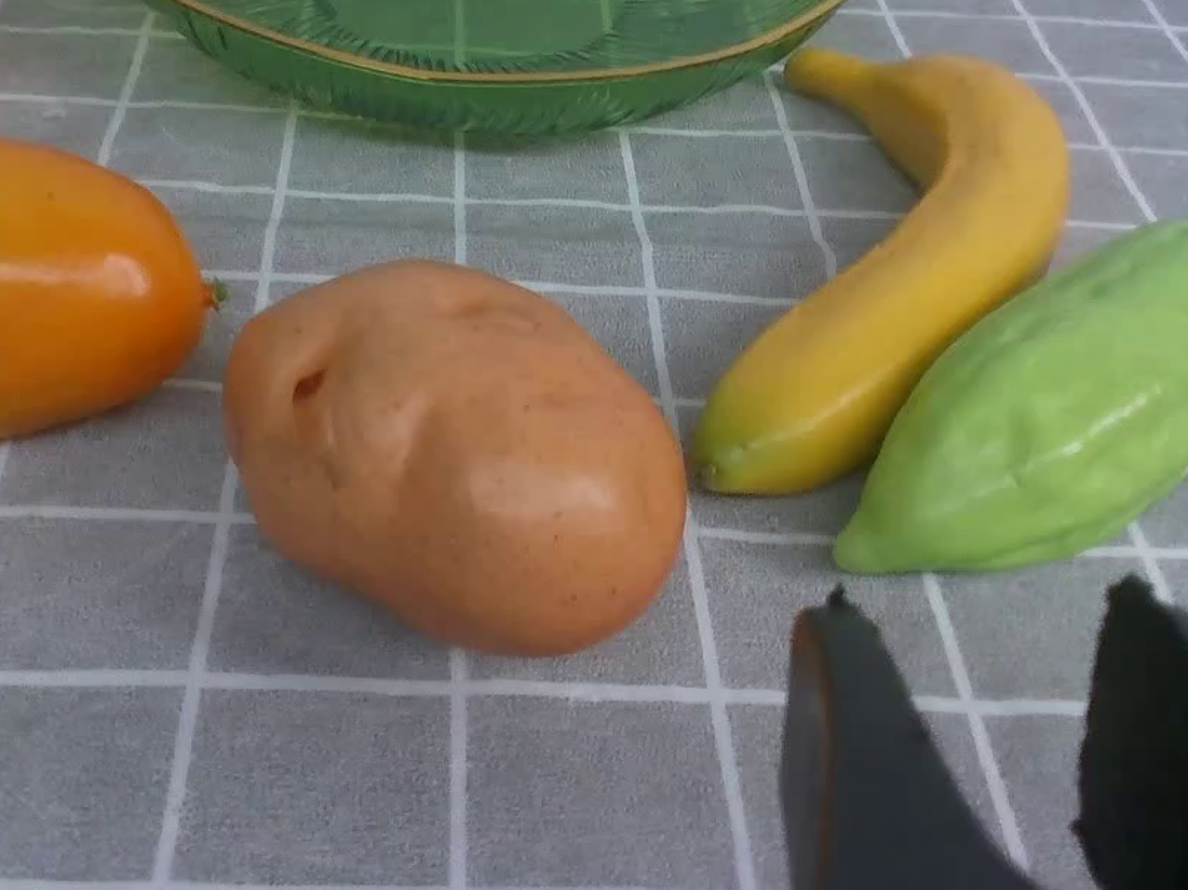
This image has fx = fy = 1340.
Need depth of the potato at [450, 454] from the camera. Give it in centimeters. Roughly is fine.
22 centimeters.
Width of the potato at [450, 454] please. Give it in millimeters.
Probably around 89 millimeters.
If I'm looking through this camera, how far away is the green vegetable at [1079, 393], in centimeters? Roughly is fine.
Somewhere near 26 centimeters.
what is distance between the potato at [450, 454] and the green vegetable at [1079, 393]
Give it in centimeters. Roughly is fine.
About 13 centimeters.
